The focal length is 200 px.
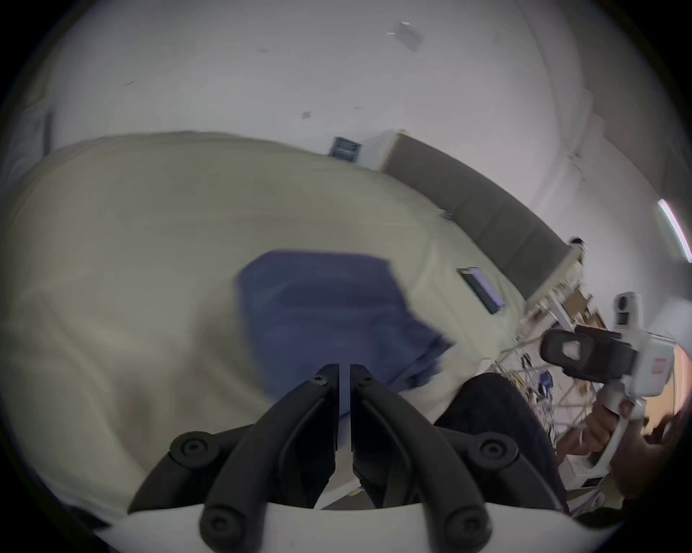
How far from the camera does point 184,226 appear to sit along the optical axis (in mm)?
217

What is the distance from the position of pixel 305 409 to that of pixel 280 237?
263mm

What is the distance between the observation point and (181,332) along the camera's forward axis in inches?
5.38

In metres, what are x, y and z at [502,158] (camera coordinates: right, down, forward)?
(1.870, -1.420, 1.704)

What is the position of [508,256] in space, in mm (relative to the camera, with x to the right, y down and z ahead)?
(653, -84, 658)

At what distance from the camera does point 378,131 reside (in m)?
1.088

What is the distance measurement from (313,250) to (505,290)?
2.244ft

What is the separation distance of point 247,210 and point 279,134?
0.882 m

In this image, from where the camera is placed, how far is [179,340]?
131mm

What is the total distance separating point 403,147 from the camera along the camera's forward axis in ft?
3.485

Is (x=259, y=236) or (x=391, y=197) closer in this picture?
(x=259, y=236)

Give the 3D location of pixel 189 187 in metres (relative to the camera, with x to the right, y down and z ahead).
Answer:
(-0.287, -0.164, 0.279)

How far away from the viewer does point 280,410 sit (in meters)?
0.063

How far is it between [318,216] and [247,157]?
1.132 feet

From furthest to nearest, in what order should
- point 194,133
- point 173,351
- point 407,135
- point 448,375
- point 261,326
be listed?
point 407,135, point 194,133, point 448,375, point 261,326, point 173,351

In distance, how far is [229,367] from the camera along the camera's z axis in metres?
0.140

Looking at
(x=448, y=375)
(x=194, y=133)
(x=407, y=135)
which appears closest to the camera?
(x=448, y=375)

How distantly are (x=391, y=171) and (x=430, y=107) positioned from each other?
640 mm

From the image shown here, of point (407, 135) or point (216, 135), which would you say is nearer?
point (216, 135)

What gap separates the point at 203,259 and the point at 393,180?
3.462 ft

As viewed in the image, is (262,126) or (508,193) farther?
(262,126)

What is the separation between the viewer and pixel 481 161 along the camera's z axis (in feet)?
5.347

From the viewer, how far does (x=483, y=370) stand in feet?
0.961
